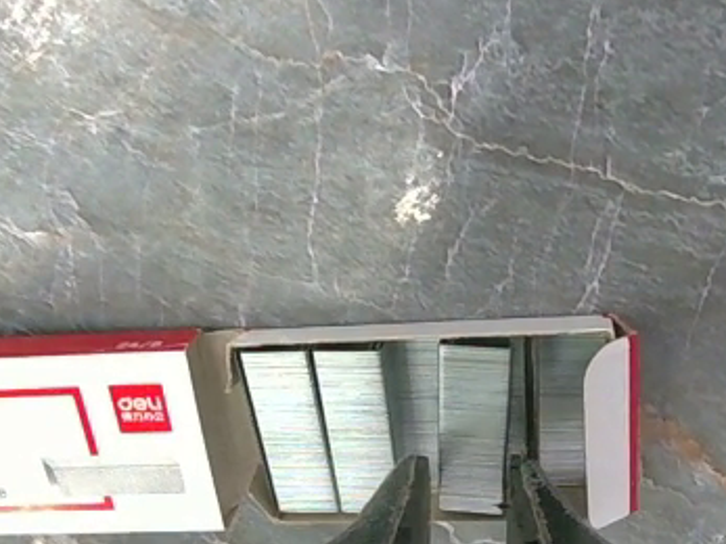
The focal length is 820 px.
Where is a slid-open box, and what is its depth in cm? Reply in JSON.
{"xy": [111, 429], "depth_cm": 15.0}
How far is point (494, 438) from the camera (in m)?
0.15
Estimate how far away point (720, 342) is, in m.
0.14
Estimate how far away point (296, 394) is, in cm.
15.3
